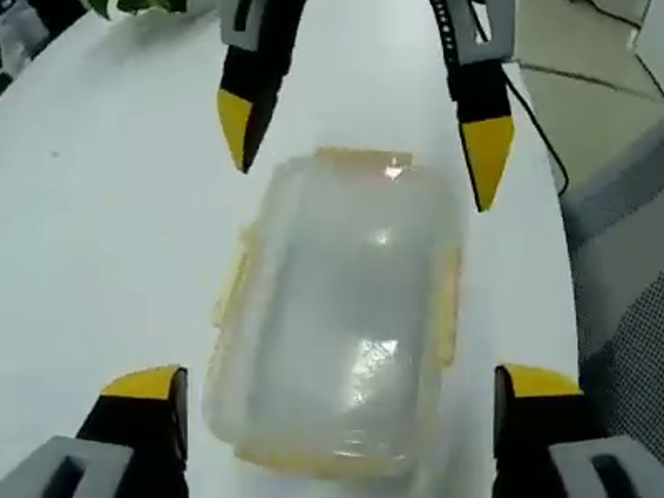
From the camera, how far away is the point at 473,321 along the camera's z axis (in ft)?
0.746

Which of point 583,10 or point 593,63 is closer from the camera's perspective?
point 593,63

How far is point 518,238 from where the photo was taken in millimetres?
253

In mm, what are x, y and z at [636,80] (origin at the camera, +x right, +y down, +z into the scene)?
(2097, -1091, 1521)

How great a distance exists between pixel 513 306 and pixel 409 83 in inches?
10.40

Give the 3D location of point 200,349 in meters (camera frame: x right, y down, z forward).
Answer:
(-0.096, 0.075, 0.238)

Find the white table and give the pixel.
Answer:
(50,239)

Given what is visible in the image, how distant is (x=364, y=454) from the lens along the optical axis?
195 millimetres

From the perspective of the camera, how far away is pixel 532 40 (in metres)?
1.759

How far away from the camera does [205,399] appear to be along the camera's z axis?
0.218 m

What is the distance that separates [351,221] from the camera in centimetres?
27.7

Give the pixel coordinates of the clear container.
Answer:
[336,312]

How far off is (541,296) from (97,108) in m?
0.595

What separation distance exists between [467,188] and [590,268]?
135 millimetres

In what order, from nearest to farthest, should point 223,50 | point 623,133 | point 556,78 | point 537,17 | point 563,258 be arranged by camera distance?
point 563,258 → point 223,50 → point 623,133 → point 556,78 → point 537,17

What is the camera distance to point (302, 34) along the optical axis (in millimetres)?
431

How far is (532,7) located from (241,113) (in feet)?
10.218

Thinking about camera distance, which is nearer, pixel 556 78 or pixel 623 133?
pixel 623 133

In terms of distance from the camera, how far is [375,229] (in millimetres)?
270
